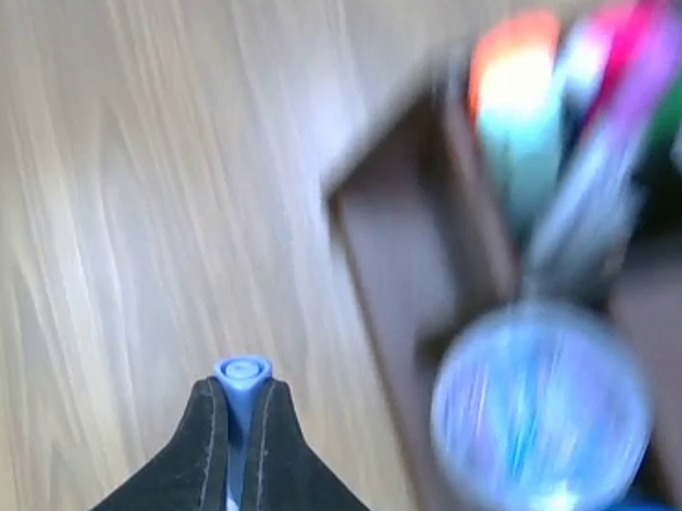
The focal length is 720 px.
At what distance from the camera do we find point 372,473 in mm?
342

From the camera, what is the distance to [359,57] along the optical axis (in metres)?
0.39

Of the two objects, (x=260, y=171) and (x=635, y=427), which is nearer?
(x=635, y=427)

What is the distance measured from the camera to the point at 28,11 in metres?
0.41

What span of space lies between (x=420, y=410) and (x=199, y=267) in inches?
5.45

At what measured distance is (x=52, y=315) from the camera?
1.210ft

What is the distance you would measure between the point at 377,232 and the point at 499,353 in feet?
0.36

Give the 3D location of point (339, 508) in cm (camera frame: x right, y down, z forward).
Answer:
(0.0, 2.9, 8.3)

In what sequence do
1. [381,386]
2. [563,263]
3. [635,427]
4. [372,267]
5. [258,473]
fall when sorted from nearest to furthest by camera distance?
[258,473] → [635,427] → [563,263] → [372,267] → [381,386]

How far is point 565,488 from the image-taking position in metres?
0.21

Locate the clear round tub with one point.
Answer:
(539,416)

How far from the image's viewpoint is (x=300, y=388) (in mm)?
353

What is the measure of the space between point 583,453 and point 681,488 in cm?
3.0

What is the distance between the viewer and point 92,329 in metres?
0.37

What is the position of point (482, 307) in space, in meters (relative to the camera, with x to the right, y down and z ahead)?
(0.047, 0.018, 0.248)

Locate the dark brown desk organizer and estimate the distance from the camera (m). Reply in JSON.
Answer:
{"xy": [392, 272], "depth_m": 0.316}

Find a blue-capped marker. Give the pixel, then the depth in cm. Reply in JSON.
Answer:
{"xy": [239, 368], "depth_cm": 14.3}

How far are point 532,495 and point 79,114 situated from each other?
30.9 cm

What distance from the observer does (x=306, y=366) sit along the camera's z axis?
13.99 inches

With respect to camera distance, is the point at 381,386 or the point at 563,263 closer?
the point at 563,263
